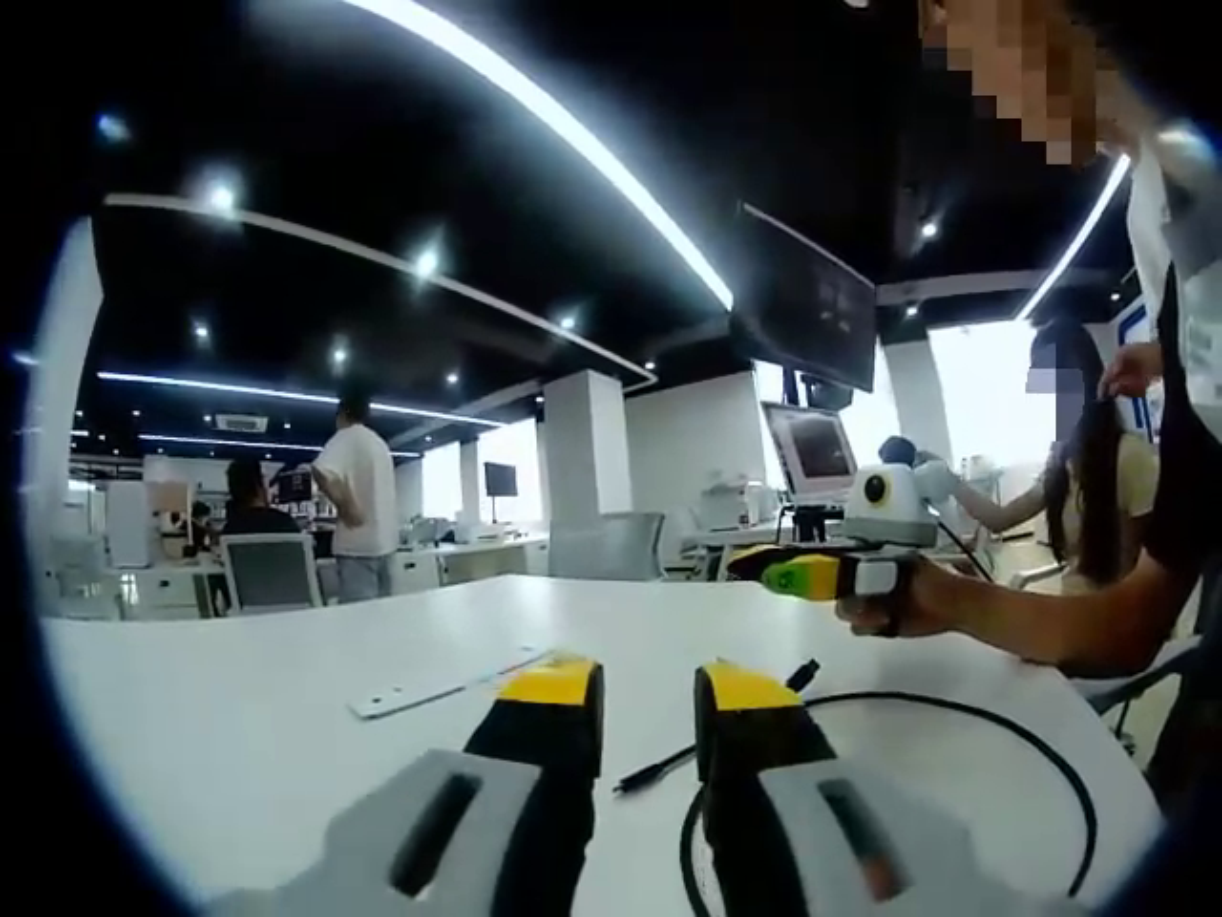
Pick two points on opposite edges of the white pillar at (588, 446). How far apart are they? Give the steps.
Actual size ≈ 94.3 cm
Opposite edges: (544, 449), (626, 444)
Size in the image = sqrt((626 - 544)^2 + (449 - 444)^2) = 82 px
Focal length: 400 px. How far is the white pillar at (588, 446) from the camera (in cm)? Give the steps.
Depth = focal length * actual size / size in the image = 400 * 94.3 / 82 = 460.0 cm
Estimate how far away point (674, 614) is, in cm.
63.0
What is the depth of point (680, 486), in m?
4.90
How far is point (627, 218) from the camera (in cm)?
237.0
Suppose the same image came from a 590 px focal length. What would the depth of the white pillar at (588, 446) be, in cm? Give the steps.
Depth = focal length * actual size / size in the image = 590 * 94.3 / 82 = 678.5 cm
